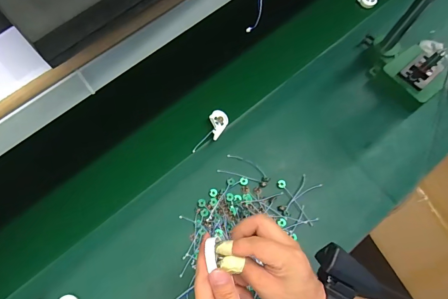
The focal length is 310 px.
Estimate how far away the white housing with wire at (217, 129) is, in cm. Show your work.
Opposite edges: (214, 110), (194, 153)
Real size ≈ 11.6 cm
Size in the image = √((214 - 194)² + (153 - 110)²) = 47 px
Depth = focal length × real size / size in the image = 310 × 11.6 / 47 = 76.5 cm
